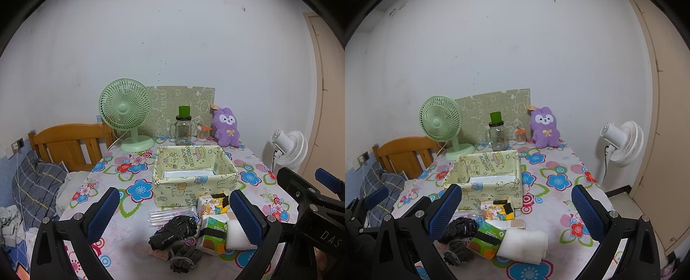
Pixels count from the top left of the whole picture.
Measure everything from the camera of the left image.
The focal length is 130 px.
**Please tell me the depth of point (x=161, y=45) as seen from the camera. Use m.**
0.533 m or so.

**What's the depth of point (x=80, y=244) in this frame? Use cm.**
About 4.1 cm.

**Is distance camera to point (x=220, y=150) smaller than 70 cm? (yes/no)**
yes

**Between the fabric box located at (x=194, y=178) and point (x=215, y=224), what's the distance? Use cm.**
Best guess: 10.6 cm.

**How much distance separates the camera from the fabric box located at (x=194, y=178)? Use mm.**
It's 269 mm away.

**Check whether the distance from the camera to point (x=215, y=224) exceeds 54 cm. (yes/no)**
no

